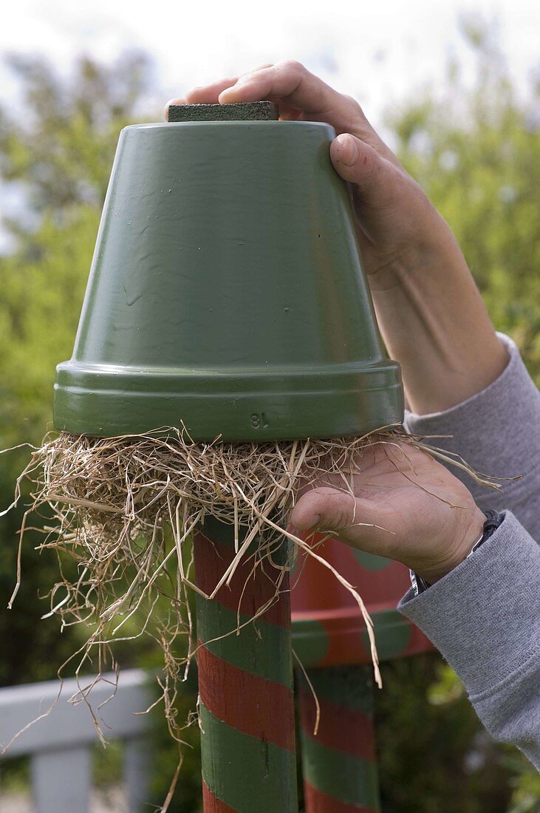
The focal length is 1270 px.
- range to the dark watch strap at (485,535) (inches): 25.3
